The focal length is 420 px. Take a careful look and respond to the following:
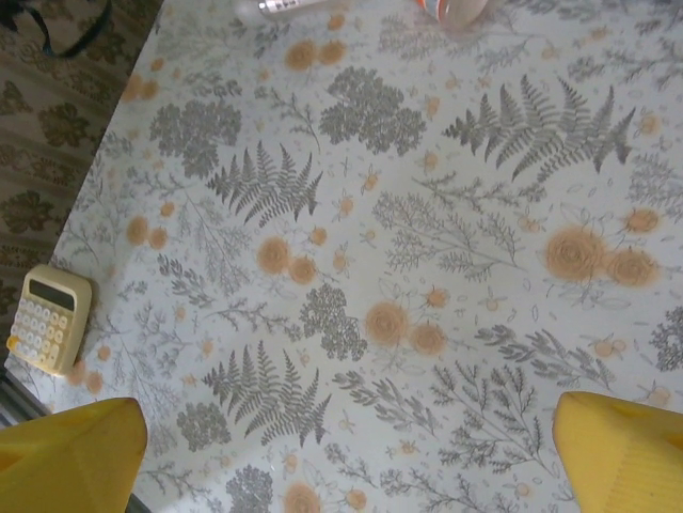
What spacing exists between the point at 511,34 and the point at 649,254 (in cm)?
23.7

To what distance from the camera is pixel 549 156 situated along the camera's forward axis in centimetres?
36.6

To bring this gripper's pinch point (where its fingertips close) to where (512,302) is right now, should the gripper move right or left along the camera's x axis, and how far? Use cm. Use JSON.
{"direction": "right", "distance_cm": 14.4}

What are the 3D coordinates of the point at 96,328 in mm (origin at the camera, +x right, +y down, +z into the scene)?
(-328, 96, 547)

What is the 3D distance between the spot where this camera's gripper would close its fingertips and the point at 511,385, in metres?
0.30

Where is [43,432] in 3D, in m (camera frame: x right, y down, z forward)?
(-0.053, 0.031, 0.073)

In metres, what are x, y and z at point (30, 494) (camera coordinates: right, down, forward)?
(-0.047, 0.035, 0.062)

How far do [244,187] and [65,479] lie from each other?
443mm

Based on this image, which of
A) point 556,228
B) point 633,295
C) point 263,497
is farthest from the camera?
point 263,497

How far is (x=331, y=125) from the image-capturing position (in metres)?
0.46

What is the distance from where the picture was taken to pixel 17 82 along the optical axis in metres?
0.55

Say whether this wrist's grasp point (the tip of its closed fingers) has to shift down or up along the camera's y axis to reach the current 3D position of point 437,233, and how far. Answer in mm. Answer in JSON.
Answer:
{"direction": "up", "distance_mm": 57}

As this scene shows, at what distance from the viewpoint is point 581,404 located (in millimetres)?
84

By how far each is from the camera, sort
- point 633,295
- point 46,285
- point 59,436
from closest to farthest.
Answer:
point 59,436 → point 633,295 → point 46,285

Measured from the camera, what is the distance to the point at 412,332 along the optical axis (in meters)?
0.39

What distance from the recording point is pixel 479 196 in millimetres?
384

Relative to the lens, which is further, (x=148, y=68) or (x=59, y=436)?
(x=148, y=68)

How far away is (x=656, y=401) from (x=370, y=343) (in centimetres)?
22.9

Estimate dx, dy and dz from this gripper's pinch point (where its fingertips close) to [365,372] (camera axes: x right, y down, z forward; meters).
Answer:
(0.019, 0.075, 0.304)

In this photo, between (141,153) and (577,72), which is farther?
(141,153)

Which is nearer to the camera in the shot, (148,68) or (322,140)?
(322,140)

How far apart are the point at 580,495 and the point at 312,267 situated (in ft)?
1.19

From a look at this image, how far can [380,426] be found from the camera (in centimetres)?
38.4

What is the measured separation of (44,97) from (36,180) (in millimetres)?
120

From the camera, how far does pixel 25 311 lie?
0.57 m

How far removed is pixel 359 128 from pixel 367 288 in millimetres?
170

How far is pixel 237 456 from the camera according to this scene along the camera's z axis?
43.5 centimetres
